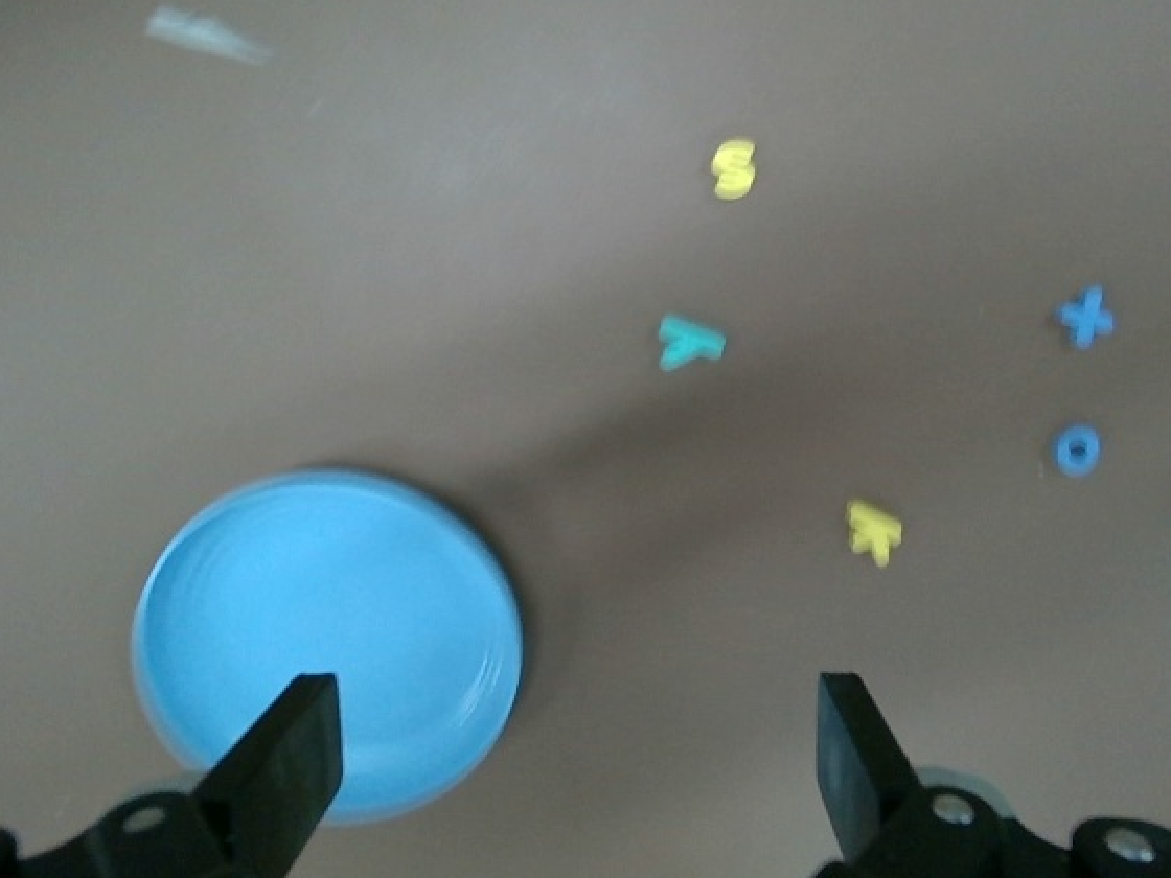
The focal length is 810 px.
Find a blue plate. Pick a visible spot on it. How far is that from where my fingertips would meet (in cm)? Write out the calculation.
Where the fingertips would meet: pixel (580, 691), depth ≈ 16.4 cm
Blue plate: pixel (343, 573), depth ≈ 43.4 cm
Forward = object depth - fingertip depth = 43.4 - 16.4 = 27.0 cm
Right of the fingertips ≈ -14.4 cm
Down from the fingertips ≈ 3.9 cm
Total distance = sqrt(forward^2 + right^2 + down^2) = sqrt(27.0^2 + (-14.4)^2 + 3.9^2) = 30.8 cm
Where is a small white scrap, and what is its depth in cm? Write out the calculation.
Location: (172, 26)
Edges: (150, 21), (269, 51)
Size in pixels = sqrt((269 - 150)^2 + (51 - 21)^2) = 123 px
Real size ≈ 5.6 cm
Distance from the camera = focal length * real size / size in pixels = 810 * 5.6 / 123 = 36.9 cm
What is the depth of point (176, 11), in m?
0.379
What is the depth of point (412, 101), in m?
0.394
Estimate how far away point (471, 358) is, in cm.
42.2
